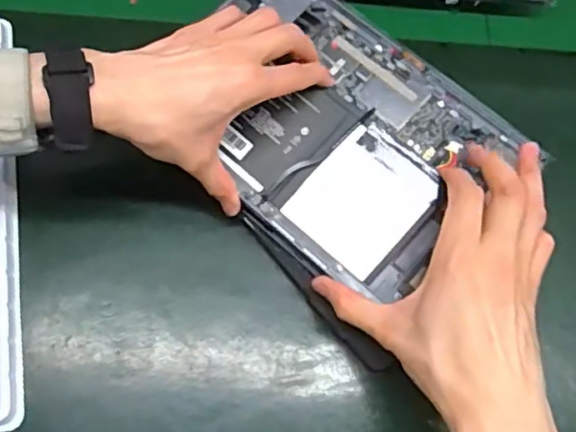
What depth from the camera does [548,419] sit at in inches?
13.62

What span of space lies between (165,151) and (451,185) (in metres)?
0.183

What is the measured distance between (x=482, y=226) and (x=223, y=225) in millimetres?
179

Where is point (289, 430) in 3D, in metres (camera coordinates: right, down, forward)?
(-0.001, 0.145, 0.416)

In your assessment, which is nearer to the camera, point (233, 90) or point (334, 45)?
point (233, 90)

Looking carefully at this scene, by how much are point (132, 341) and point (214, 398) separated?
7.1cm

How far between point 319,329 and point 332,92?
169mm

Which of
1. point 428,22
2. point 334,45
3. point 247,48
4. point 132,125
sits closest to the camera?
point 132,125

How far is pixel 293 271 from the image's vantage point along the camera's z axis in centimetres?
43.6

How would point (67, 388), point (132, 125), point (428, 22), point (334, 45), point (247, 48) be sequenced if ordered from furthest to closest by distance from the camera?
point (428, 22) > point (334, 45) > point (67, 388) > point (247, 48) > point (132, 125)

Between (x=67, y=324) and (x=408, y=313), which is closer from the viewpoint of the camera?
(x=408, y=313)

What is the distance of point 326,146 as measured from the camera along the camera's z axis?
0.426 meters

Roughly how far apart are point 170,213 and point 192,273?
1.89 inches

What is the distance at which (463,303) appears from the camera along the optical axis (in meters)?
0.358

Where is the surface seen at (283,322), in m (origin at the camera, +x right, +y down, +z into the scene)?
(-0.005, 0.076, 0.437)

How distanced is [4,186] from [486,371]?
13.48 inches

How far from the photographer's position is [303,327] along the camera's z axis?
43.6cm

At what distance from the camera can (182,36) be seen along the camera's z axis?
37.7 cm

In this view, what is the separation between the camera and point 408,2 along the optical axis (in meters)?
0.528

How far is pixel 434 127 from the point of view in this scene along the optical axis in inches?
17.63

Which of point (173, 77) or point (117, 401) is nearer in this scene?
point (173, 77)

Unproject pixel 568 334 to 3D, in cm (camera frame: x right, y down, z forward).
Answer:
(19.7, 8.4, 46.3)

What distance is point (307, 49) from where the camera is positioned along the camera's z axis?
1.317 ft
